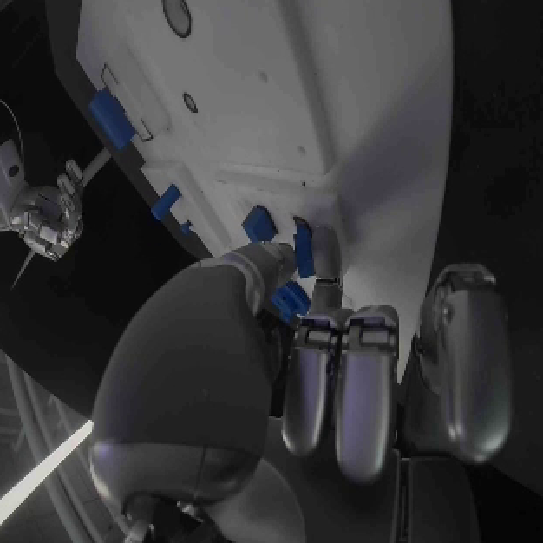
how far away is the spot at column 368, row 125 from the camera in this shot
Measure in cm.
About 8.1 centimetres
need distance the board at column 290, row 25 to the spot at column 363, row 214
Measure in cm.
About 8.0 centimetres
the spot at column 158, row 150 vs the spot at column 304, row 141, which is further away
The spot at column 158, row 150
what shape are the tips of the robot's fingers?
they're long and rounded, a bit like capsules.
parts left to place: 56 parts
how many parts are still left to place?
56 parts
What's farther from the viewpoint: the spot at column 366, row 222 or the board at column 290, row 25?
The spot at column 366, row 222
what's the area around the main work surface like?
it's mostly dark, with a bright strip of light at the lower left.
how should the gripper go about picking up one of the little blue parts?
pinch it gently between the thumb and a fingertip, and avoid knocking the other parts nearby.
